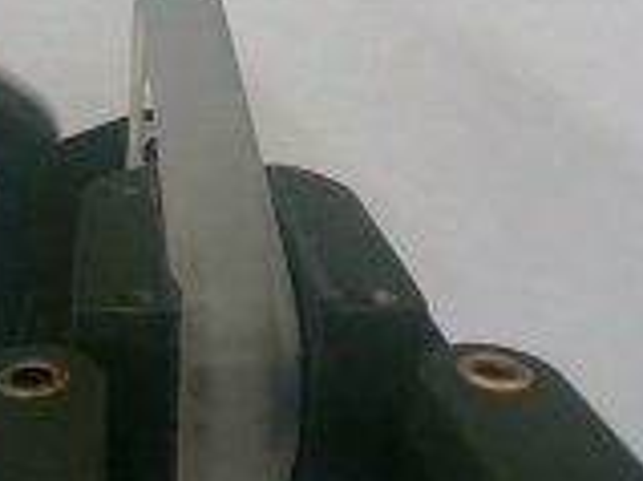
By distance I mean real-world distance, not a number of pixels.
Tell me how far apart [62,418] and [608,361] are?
18.9 centimetres

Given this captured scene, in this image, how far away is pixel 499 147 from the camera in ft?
0.90

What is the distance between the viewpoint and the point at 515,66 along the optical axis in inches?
11.34

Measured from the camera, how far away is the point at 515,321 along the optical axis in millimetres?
244

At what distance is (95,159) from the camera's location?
29.6 cm

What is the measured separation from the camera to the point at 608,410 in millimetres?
227

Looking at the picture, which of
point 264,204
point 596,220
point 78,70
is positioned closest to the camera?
point 264,204

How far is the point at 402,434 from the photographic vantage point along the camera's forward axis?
0.08 meters

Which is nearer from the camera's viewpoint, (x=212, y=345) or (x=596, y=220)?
(x=212, y=345)

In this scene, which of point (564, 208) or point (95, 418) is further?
point (564, 208)

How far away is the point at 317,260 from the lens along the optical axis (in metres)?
0.09

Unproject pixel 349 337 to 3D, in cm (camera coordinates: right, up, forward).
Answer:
(0.2, -0.9, 8.1)

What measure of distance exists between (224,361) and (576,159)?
0.20 m

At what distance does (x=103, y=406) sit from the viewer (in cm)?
7.0

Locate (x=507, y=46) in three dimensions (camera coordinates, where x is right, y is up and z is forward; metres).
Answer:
(0.056, 0.061, 0.293)

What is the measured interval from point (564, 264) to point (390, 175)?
0.06 meters

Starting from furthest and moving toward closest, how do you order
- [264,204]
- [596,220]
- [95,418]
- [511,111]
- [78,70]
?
1. [78,70]
2. [511,111]
3. [596,220]
4. [264,204]
5. [95,418]

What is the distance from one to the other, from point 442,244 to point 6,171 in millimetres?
127

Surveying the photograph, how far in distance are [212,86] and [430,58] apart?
0.617ft

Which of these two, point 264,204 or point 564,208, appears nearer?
point 264,204

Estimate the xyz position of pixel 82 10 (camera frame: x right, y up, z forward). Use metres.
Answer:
(-0.099, 0.096, 0.356)

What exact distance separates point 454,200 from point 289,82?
76mm

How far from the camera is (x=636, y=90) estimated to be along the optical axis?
27.3 cm
